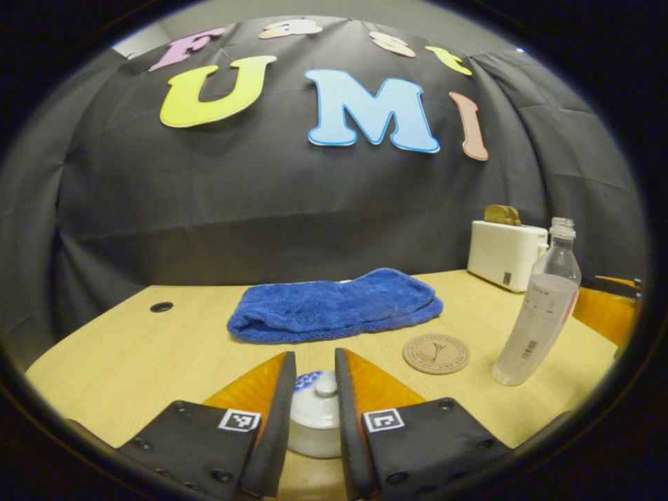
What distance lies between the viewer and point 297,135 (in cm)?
47.9

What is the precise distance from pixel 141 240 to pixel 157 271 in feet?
0.366

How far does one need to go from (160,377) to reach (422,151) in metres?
0.778

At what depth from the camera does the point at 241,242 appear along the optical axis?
50.8 centimetres

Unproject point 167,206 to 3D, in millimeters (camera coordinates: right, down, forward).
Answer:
(-417, -132, 436)

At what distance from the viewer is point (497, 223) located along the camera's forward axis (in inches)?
17.11

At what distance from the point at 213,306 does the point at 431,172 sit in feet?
2.212

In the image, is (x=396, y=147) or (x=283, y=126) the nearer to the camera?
(x=283, y=126)

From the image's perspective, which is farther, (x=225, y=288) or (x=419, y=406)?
(x=225, y=288)

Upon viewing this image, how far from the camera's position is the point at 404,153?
1.750 ft

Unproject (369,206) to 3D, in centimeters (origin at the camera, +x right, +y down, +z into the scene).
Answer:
(9.0, -12.7, 54.7)

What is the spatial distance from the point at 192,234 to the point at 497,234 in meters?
0.743

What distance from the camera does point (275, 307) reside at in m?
0.346

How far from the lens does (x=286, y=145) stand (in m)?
0.479

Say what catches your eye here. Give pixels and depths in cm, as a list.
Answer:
- round coaster (436, 353): 24.0 cm
- blue towel (335, 305): 35.3 cm
- wooden table (147, 348): 22.0 cm

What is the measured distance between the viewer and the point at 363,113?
1.619 feet

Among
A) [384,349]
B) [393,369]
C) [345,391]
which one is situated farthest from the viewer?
[384,349]

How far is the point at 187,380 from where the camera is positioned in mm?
178
